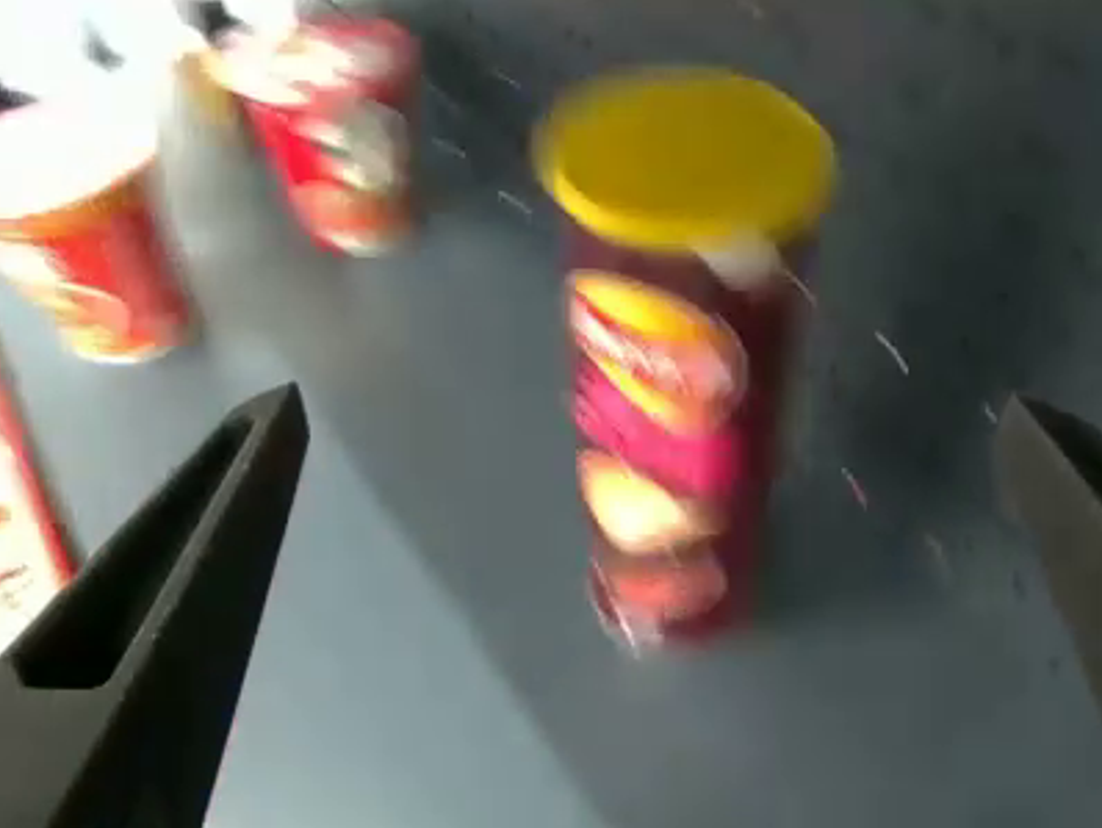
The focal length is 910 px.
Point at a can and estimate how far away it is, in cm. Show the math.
Position in the image: (325, 81)
Opposite edges: (317, 20), (317, 239)
Size in the image = 239 - 20 = 219 px
True size ~ 12.3 cm
Depth = focal length * true size / size in the image = 910 * 12.3 / 219 = 51.1 cm
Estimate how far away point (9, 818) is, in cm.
6.4
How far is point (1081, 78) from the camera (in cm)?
25.4
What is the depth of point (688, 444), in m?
0.270
